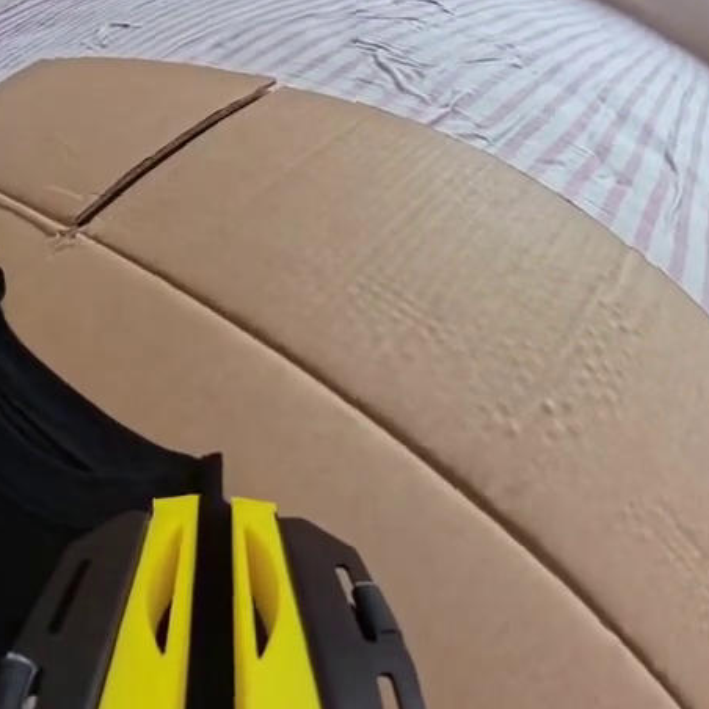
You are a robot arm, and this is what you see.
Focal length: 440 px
depth reading for the spot at [476, 548]	25.2cm.
closer one (the spot at [66, 209], the spot at [430, 562])	The spot at [430, 562].
the spot at [168, 196] camera distance	40.4cm.
the spot at [319, 391] depth from viewpoint	29.8cm.
the spot at [319, 466] depth estimate	26.9cm.
